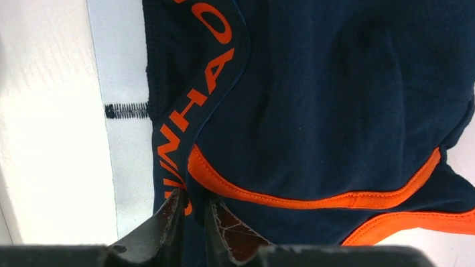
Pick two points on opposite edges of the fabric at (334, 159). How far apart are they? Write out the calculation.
Real size: about 14.9 cm
Edge pixels: (154, 159), (445, 159)
Size in pixels = 445 - 154 = 291 px
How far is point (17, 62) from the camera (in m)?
0.123
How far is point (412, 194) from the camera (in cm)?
14.6
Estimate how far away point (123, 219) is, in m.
0.160
